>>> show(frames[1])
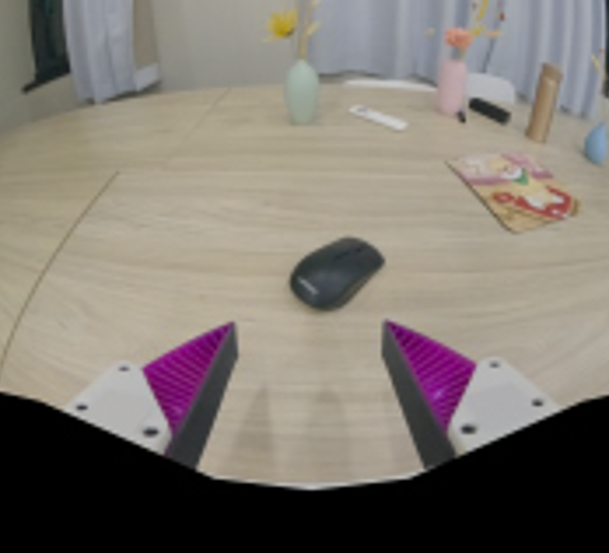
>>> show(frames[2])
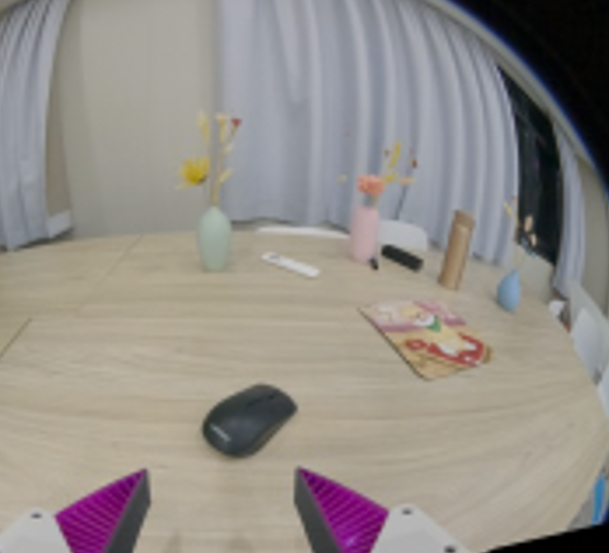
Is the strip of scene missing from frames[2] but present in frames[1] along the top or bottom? bottom
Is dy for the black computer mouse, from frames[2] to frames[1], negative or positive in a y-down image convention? negative
